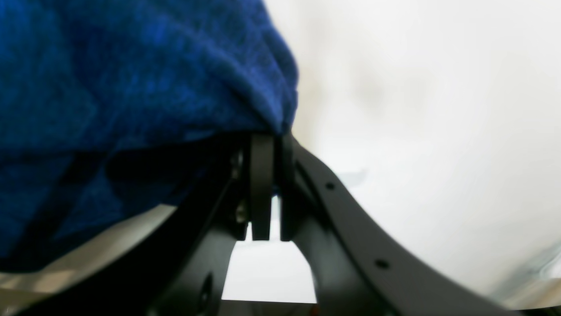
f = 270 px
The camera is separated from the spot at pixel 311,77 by 0.114 meters.
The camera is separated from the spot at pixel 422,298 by 0.049 meters.
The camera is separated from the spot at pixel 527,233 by 0.271 meters.
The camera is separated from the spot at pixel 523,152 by 0.186 meters.
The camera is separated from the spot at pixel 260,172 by 0.092 meters.
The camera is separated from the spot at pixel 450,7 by 0.112 meters.
